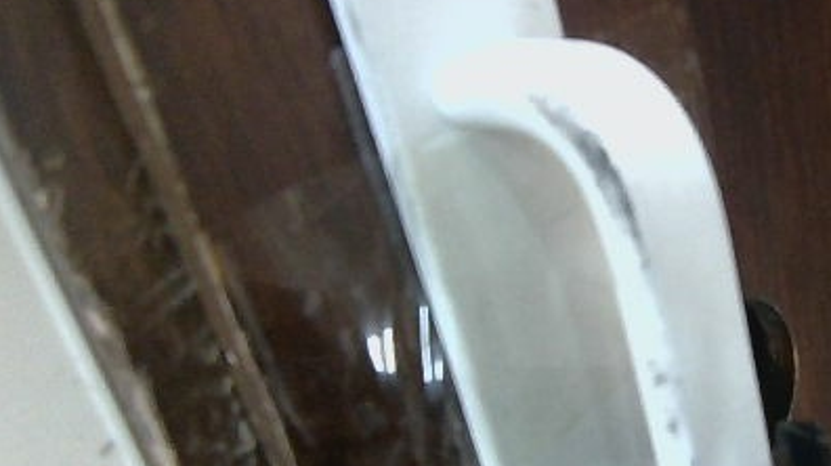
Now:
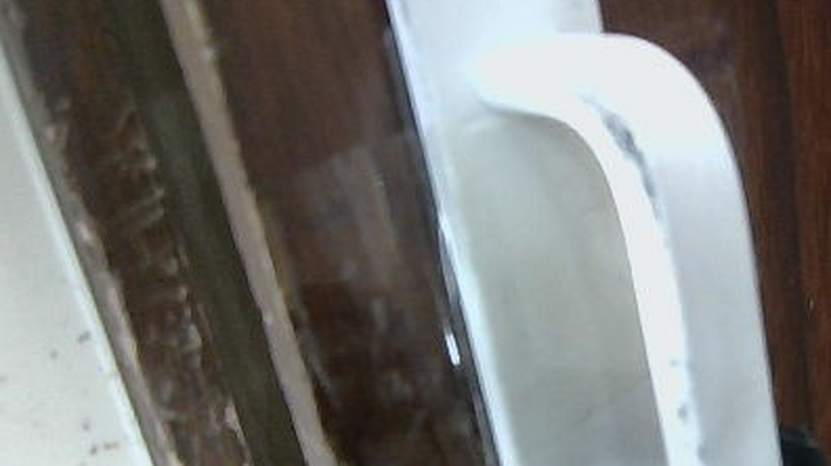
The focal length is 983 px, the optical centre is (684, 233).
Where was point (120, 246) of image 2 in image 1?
[146, 335]
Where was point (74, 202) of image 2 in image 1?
[80, 285]
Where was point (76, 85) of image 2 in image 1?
[70, 134]
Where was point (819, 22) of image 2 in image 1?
out of view
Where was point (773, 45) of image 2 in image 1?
out of view
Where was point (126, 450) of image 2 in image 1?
out of view
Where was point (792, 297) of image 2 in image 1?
out of view
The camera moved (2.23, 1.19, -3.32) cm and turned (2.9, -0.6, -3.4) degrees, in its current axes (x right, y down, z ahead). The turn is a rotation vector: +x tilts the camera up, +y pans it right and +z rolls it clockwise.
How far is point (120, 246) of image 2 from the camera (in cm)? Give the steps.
In image 1: (146, 335)
Lens distortion: small
Corrected for the turn = (146, 335) rotated by (-2.9, 0.6, 3.4) degrees = (150, 353)
Parallax in y = 353 - 246 = 107 px
Pixels from centre = 353 - 233 = 120 px
Depth = (focal length * move down - pixels from centre * move ahead) / parallax = (983 * 1.19 - 120 * (-3.32)) / 107 = (1169.77 - (-398.4)) / 107 = 1568.17 / 107 = 14.7 cm
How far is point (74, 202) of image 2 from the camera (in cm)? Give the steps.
In image 1: (80, 285)
Lens distortion: small
Corrected for the turn = (80, 285) rotated by (-2.9, 0.6, 3.4) degrees = (89, 299)
Parallax in y = 299 - 202 = 97 px
Pixels from centre = 299 - 233 = 66 px
Depth = (focal length * move down - pixels from centre * move ahead) / parallax = (983 * 1.19 - 66 * (-3.32)) / 97 = (1169.77 - (-219.12)) / 97 = 1388.89 / 97 = 14.3 cm
